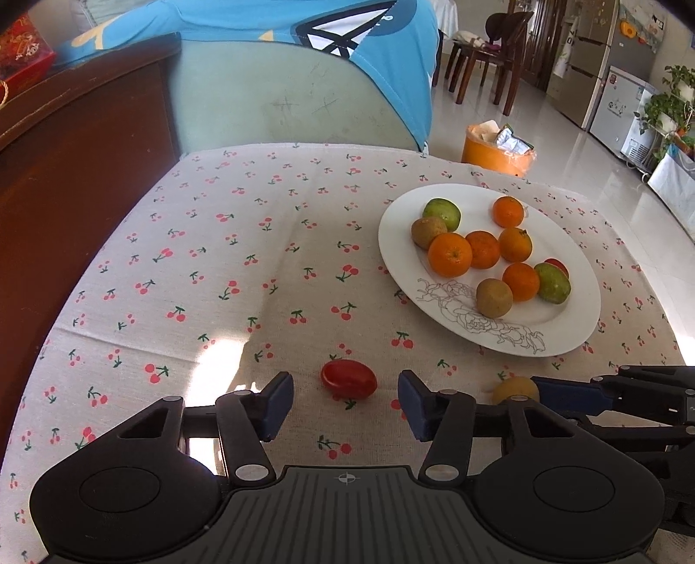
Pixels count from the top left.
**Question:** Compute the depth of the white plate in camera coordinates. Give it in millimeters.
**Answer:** 214 mm.

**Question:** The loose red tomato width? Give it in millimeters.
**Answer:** 22 mm.

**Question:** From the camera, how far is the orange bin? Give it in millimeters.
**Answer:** 663 mm.

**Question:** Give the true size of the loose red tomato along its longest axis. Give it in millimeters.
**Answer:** 31 mm.

